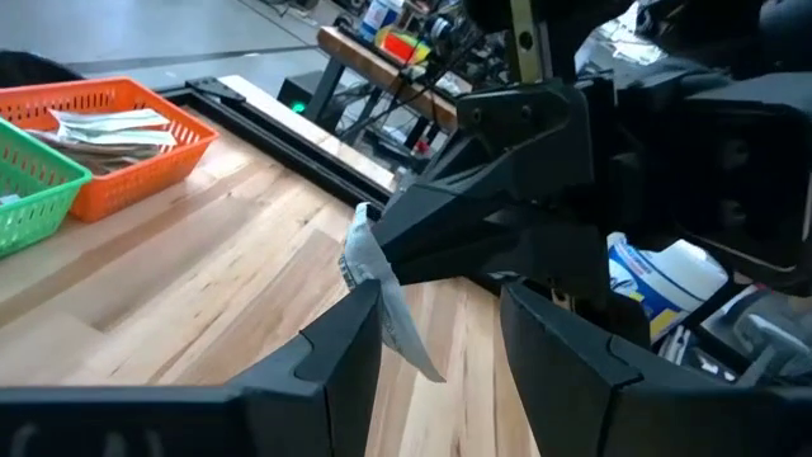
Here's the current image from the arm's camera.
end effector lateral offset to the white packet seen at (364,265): Left by 2.2 cm.
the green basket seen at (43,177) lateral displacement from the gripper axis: Left by 27.1 cm.
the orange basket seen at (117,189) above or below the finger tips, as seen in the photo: Above.
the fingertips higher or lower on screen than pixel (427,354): Higher.
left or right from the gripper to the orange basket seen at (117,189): Left.
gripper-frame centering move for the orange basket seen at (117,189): Left by 24.1 cm, down by 2.3 cm.
